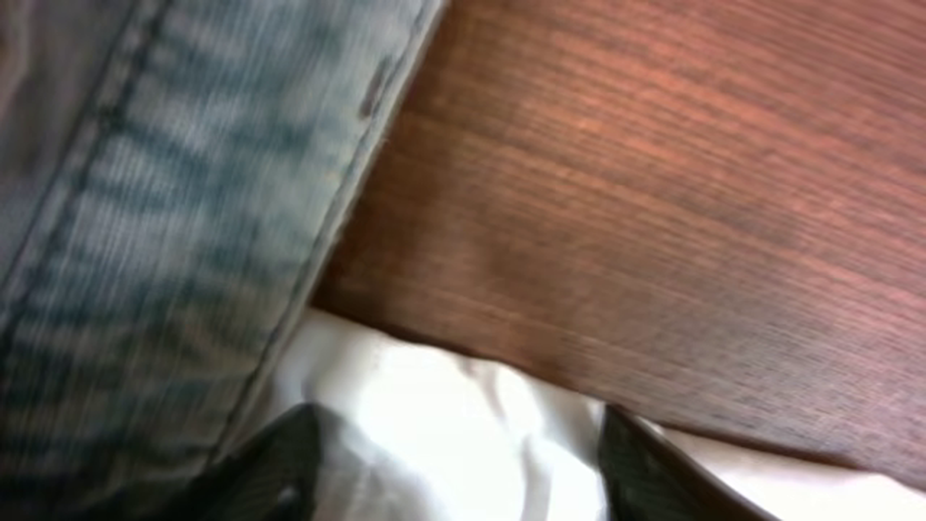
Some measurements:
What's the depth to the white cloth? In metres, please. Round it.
0.10
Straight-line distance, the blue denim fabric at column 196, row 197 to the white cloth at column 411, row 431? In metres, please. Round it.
0.06
